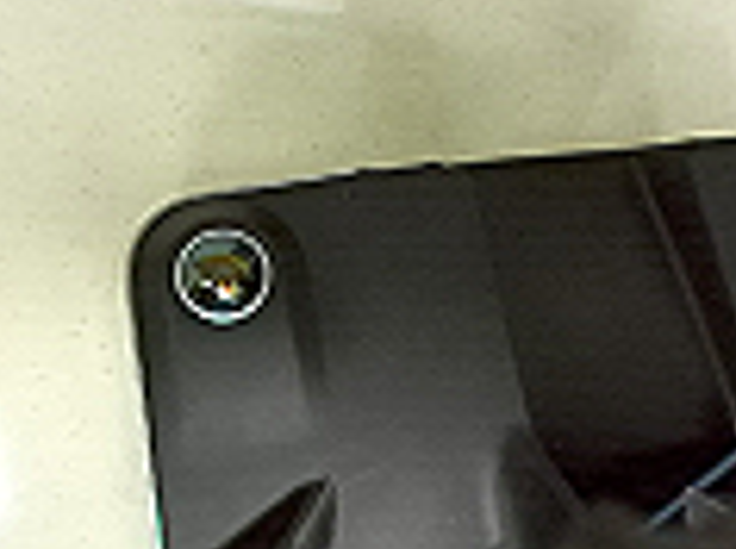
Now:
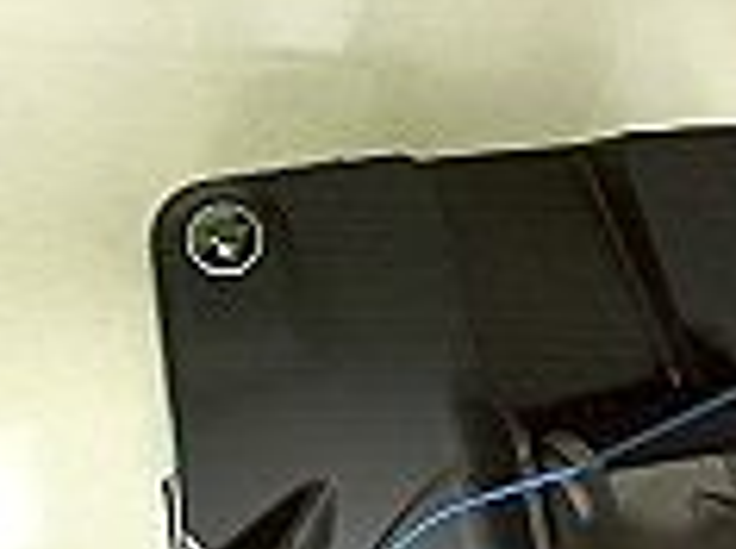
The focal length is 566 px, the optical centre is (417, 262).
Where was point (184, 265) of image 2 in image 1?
[171, 302]
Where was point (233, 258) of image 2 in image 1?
[233, 302]
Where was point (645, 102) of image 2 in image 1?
[679, 91]
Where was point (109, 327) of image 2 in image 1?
[78, 341]
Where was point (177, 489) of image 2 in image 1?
out of view
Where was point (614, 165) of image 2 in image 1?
[676, 177]
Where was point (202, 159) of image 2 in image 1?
[187, 145]
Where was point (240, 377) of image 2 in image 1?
[239, 447]
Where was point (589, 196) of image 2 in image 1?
[644, 212]
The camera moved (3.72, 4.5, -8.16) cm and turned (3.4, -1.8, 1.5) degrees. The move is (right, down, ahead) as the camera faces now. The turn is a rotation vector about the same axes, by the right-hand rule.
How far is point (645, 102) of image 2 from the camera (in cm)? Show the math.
In image 1: (679, 91)
Lens distortion: small
With the camera's turn undone = (679, 91) rotated by (-3.4, 1.8, -1.5) degrees = (692, 118)
Disparity in x = 692 - 645 = 47 px
Pixels from centre = 692 - 417 = 275 px
Depth = (focal length * move right - pixels from centre * move ahead) / disparity = (566 * 3.72 - 275 * (-8.16)) / 47 = (2105.52 - (-2244)) / 47 = 4349.52 / 47 = 92.5 cm
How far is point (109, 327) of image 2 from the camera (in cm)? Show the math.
In image 1: (78, 341)
Lens distortion: small
With the camera's turn undone = (78, 341) rotated by (-3.4, 1.8, -1.5) degrees = (101, 382)
Disparity in y = 382 - 327 = 55 px
Pixels from centre = 382 - 262 = 120 px
Depth = (focal length * move down - pixels from centre * move ahead) / disparity = (566 * 4.5 - 120 * (-8.16)) / 55 = (2547 - (-979.2)) / 55 = 3526.2 / 55 = 64.1 cm
